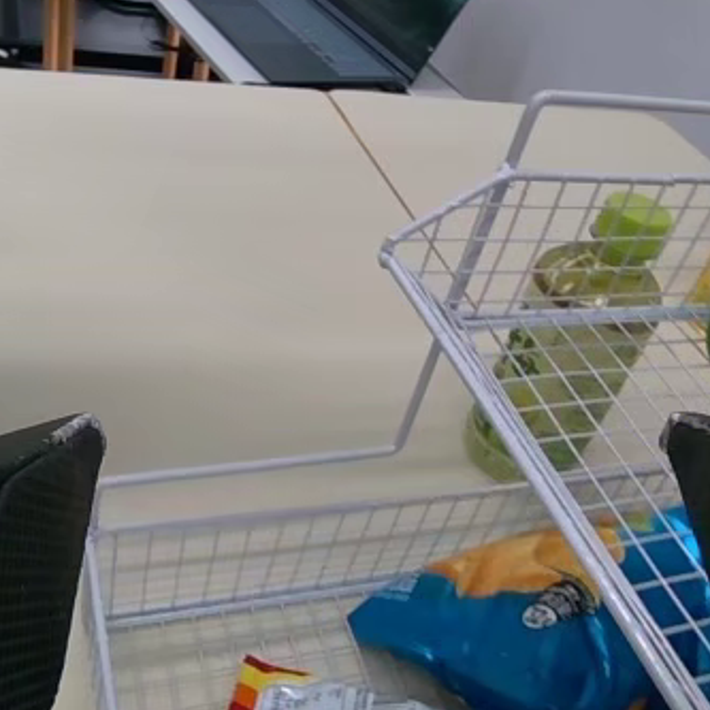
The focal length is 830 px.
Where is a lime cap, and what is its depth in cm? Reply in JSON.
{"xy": [632, 227], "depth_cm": 35.3}
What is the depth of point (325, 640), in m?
0.34
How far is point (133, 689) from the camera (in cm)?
30.8
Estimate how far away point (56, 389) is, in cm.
41.9
